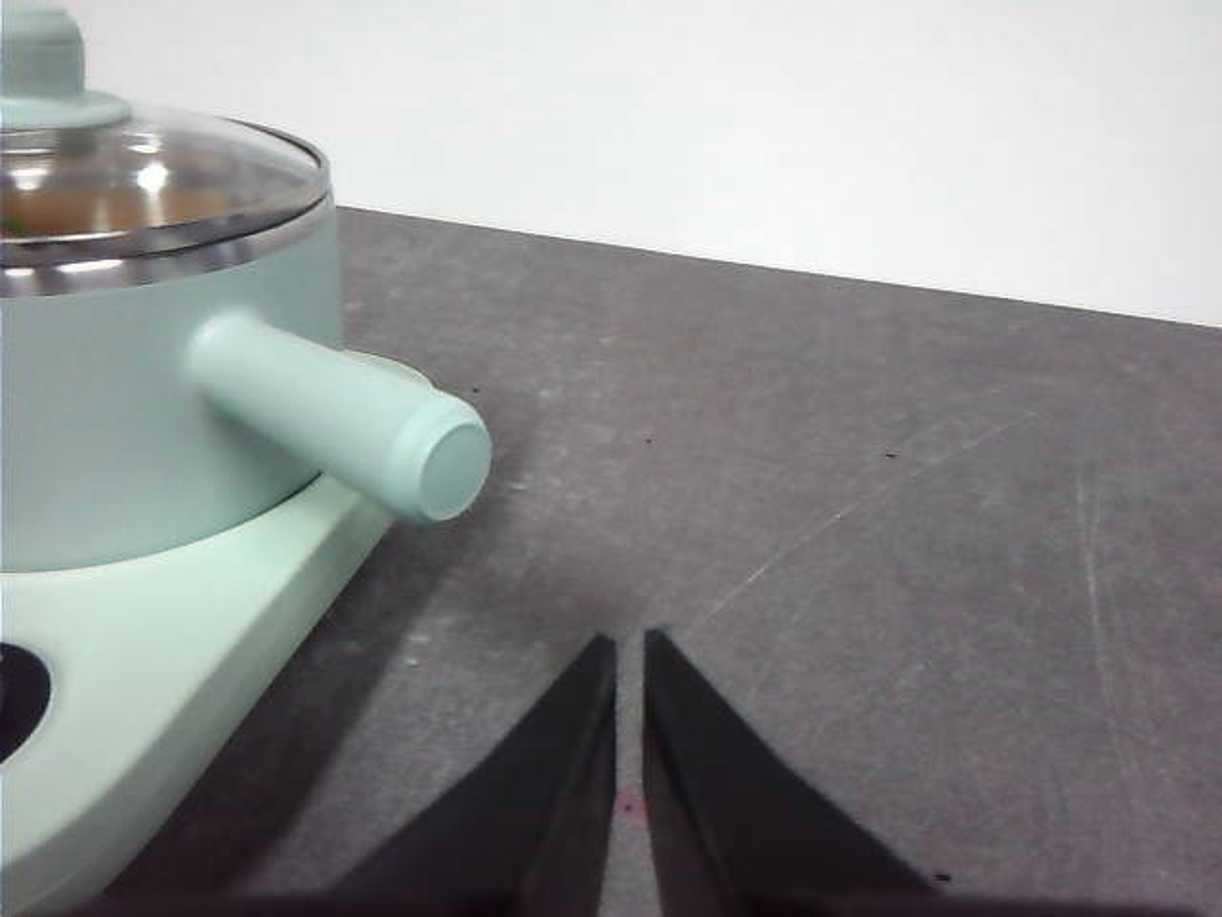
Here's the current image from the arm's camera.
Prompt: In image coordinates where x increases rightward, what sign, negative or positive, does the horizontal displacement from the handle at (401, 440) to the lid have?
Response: negative

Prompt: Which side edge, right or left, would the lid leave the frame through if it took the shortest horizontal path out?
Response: left

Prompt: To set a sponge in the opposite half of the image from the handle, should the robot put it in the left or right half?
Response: right

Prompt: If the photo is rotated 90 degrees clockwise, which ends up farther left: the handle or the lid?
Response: the handle

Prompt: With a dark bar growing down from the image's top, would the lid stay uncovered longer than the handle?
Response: no

